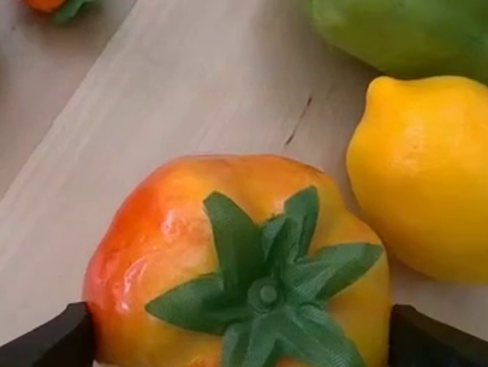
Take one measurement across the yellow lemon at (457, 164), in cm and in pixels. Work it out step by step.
Actual size ≈ 6.0 cm
Endpoints: (457, 77), (457, 281)
Size in the image = 281 - 77 = 204 px
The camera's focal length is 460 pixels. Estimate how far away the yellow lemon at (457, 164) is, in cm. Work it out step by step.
Depth = focal length · actual size / size in the image = 460 · 6.0 / 204 = 13.5 cm
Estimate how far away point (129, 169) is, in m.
0.158
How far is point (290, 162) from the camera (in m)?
0.111
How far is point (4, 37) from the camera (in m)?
0.161
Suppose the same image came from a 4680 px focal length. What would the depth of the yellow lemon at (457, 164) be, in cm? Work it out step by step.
Depth = focal length · actual size / size in the image = 4680 · 6.0 / 204 = 137.6 cm
